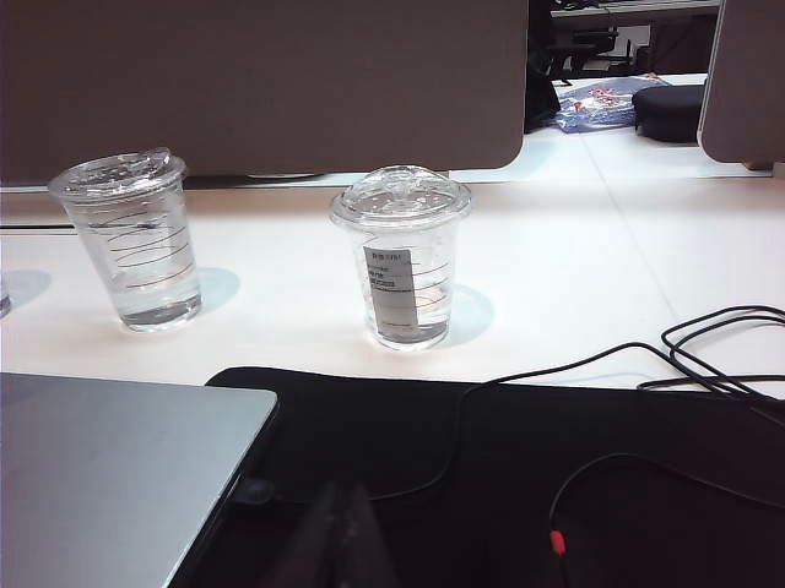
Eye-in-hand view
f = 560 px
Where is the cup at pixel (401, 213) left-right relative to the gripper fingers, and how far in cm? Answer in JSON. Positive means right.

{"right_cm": 0.5}

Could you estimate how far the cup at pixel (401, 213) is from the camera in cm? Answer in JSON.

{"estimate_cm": 34.4}

